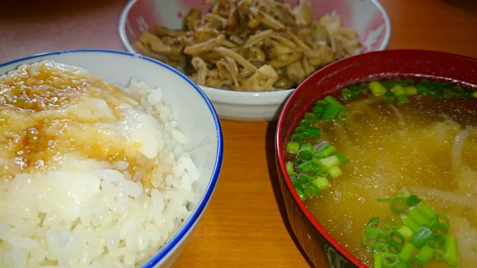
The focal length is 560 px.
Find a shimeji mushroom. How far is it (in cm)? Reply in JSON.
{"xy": [261, 80], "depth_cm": 29.3}
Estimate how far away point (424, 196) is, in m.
0.218
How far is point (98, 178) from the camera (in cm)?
21.5
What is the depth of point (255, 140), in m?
0.285
